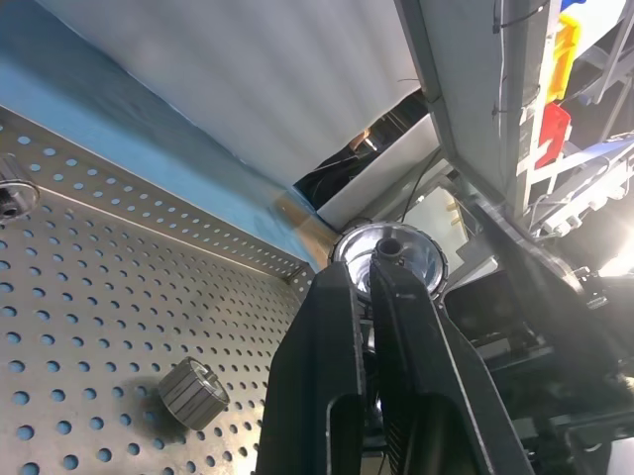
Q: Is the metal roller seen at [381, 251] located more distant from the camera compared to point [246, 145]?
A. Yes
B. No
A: B.
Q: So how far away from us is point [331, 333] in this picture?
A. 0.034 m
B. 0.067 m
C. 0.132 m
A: B.
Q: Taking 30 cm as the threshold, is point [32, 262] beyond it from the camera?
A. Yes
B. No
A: B.
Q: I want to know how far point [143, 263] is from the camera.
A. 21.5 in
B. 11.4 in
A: B.
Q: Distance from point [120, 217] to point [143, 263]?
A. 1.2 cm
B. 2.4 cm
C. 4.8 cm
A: C.
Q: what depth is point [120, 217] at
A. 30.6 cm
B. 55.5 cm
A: A.
